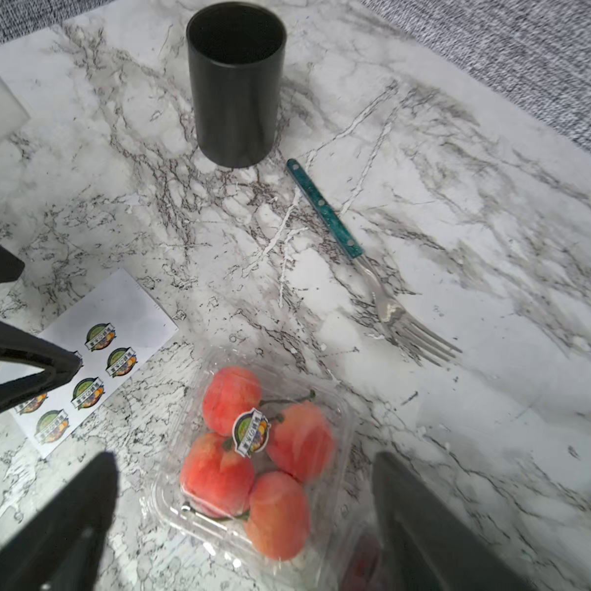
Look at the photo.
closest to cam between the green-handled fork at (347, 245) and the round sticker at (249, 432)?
the round sticker

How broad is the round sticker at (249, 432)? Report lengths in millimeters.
roughly 24 millimeters

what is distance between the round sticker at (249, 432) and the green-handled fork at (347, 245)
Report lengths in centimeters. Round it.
I get 17 centimeters.

